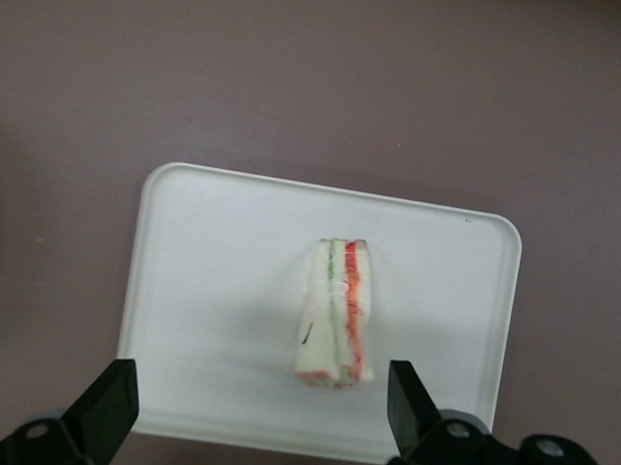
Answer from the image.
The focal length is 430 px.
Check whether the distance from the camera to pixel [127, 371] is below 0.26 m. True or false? true
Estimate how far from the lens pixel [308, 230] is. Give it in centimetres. 42.3
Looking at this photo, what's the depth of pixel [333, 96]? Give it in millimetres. 424
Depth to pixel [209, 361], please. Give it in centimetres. 41.7
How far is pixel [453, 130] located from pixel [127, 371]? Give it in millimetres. 389
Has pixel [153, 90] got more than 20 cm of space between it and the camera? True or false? true
